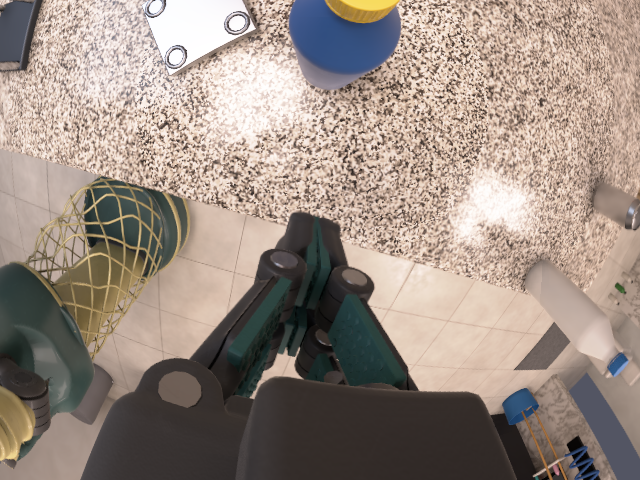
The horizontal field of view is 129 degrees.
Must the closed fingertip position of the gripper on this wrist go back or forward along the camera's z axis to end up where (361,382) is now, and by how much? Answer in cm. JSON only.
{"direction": "back", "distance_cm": 6.1}

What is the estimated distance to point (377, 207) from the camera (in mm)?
401

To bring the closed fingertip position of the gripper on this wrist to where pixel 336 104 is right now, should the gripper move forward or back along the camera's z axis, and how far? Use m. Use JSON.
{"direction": "forward", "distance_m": 0.200}

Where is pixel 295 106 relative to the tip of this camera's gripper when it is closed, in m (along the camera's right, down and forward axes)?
(-0.022, -0.187, 0.200)

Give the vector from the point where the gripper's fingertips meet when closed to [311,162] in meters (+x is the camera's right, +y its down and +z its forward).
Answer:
(-0.002, -0.120, 0.235)

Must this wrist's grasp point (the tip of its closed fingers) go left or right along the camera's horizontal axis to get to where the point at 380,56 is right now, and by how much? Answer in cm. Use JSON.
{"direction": "right", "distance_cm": 4.6}

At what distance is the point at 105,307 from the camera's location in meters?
0.820

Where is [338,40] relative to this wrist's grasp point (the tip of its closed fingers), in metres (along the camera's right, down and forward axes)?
(0.019, -0.125, -0.008)

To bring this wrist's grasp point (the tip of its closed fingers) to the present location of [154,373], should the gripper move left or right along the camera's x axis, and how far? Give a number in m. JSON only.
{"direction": "left", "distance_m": 0.021}

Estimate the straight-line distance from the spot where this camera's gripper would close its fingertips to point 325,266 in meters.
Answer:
0.039

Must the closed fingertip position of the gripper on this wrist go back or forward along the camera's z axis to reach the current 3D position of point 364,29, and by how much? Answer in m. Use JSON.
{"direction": "back", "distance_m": 0.018}

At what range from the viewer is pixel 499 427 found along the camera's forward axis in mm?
2311

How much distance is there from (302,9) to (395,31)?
0.186 ft

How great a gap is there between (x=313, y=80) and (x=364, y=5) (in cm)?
18.7

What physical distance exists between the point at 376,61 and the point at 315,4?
0.175 feet

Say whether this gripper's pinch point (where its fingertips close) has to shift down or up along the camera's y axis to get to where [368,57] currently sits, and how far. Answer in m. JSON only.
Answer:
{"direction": "up", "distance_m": 0.125}

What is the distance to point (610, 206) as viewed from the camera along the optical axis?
1.116 feet

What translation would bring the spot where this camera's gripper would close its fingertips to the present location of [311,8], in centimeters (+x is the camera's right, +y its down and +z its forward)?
(0.4, -14.3, -1.6)

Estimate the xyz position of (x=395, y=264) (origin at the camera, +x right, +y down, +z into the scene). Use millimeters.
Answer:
(397, 129, 1454)

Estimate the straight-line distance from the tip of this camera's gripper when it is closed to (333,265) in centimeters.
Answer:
3.3
